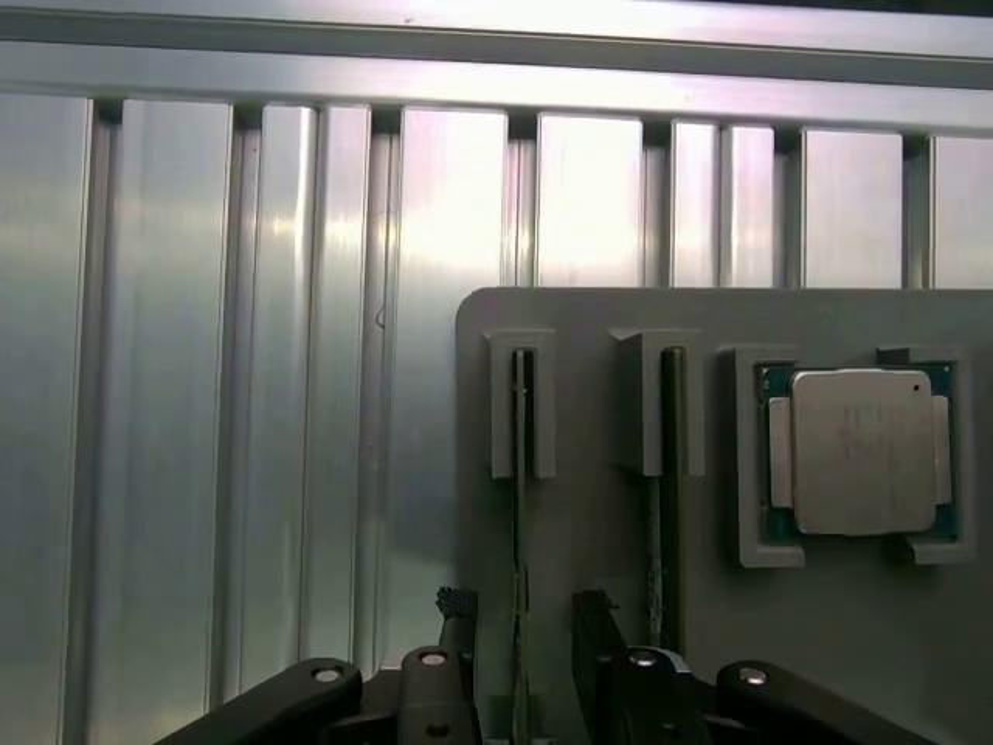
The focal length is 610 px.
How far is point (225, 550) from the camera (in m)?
0.173
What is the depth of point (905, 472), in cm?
15.7
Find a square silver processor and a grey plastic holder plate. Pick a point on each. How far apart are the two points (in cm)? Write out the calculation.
Square silver processor: at (863, 422), depth: about 15.7 cm
Grey plastic holder plate: at (888, 632), depth: about 16.9 cm
Offset in the image plane: about 6.1 cm
Depth offset = 16.9 - 15.7 = 1.2 cm
Total distance = sqrt(offset in the image plane^2 + depth offset^2) = sqrt(6.1^2 + 1.2^2) = 6.2 cm
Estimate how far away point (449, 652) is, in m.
0.102
